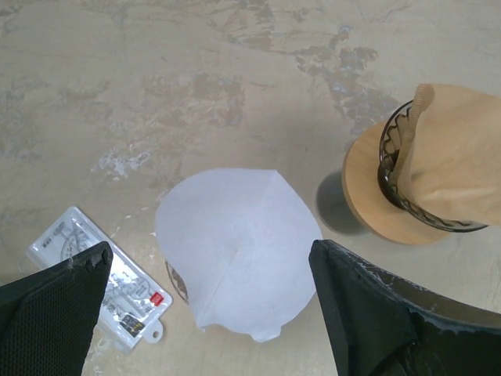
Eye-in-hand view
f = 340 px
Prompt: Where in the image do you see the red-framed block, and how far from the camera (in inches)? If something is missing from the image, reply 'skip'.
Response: skip

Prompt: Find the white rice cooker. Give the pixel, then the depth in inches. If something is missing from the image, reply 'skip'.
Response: skip

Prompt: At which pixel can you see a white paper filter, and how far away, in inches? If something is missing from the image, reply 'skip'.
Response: 239,243, 8.7 inches

